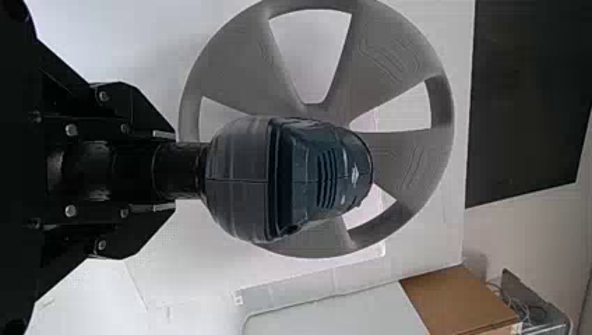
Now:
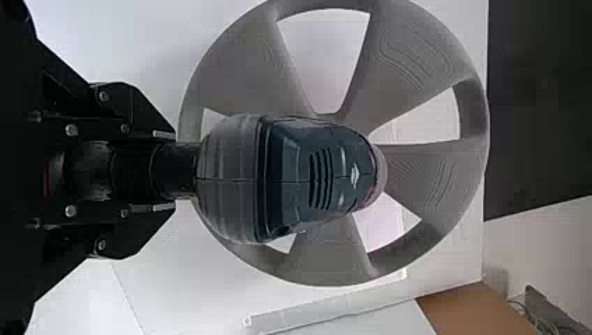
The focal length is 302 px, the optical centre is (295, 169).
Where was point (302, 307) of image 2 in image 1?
[291, 290]
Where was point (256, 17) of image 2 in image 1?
[250, 16]
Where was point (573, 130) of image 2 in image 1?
[549, 122]
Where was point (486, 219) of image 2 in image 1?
[467, 207]
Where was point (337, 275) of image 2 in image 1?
[321, 249]
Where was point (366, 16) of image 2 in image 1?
[348, 16]
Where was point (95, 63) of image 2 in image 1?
[98, 54]
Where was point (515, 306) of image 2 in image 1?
[492, 287]
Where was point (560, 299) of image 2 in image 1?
[533, 281]
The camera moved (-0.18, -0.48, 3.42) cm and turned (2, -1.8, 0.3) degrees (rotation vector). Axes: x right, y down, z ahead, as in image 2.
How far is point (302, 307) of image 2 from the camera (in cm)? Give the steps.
Match in image 1: (291, 290)
Lens distortion: small
Without the rotation = (291, 290) rotated by (-2, 1.8, -0.3) degrees = (301, 302)
Shift in y = 302 - 307 = -5 px, too small to triangulate
Estimated depth ≈ 115.3 cm
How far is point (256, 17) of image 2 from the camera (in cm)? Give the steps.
Match in image 1: (250, 16)
Lens distortion: small
Without the rotation = (250, 16) rotated by (-2, 1.8, -0.3) degrees = (260, 30)
Shift in y = 30 - 17 = 13 px
Pixels from centre = 30 - 169 = -139 px
Depth = (focal length × move down - pixels from centre × move ahead) / shift = (302 × (-0.48) - (-139) × 3.42) / 13 = (-144.96 - (-475.38)) / 13 = 330.42 / 13 = 25.4 cm
